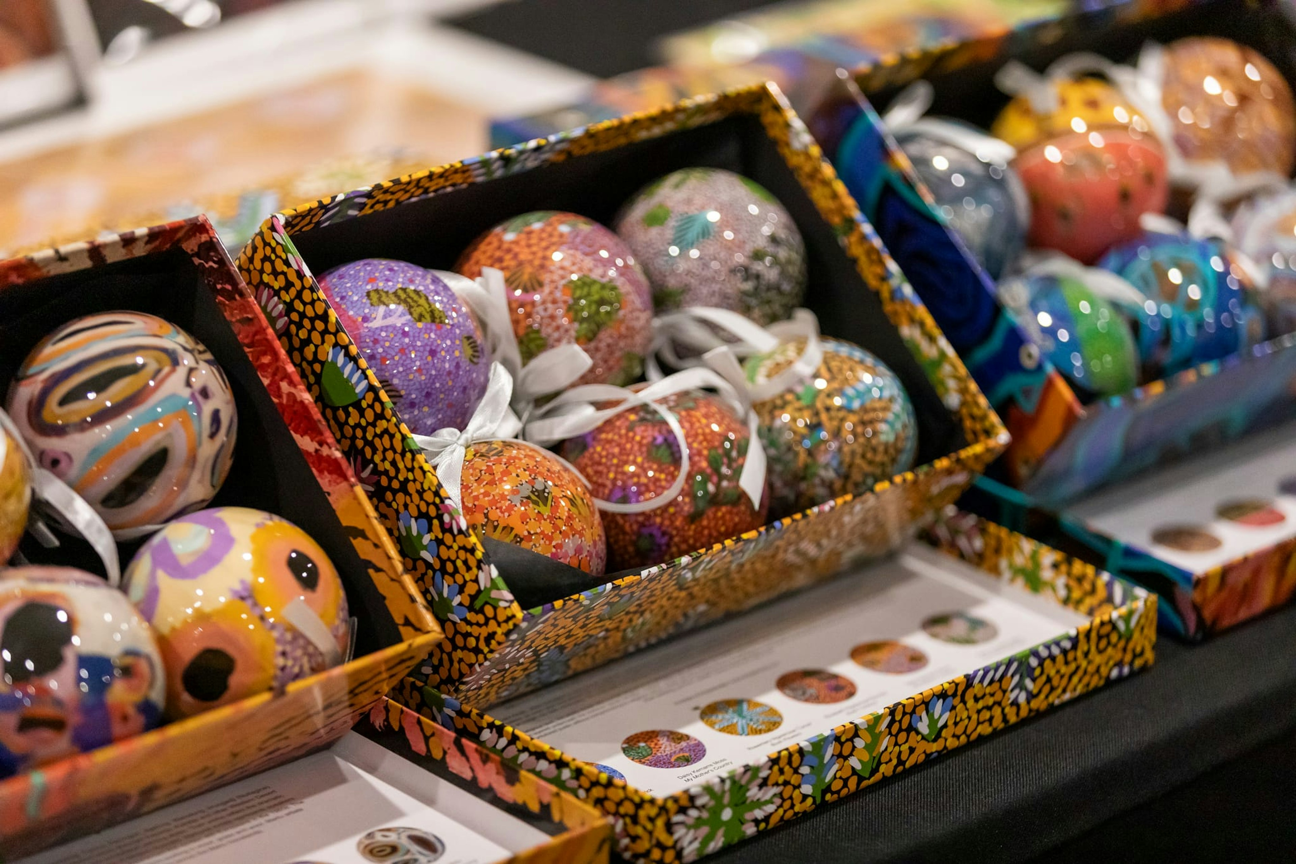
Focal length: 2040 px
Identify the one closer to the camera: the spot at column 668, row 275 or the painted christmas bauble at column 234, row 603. painted christmas bauble at column 234, row 603
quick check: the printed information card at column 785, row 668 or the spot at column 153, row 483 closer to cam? spot at column 153, row 483
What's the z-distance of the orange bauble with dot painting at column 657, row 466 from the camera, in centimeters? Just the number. 77
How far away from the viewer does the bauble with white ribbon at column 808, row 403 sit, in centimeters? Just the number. 80
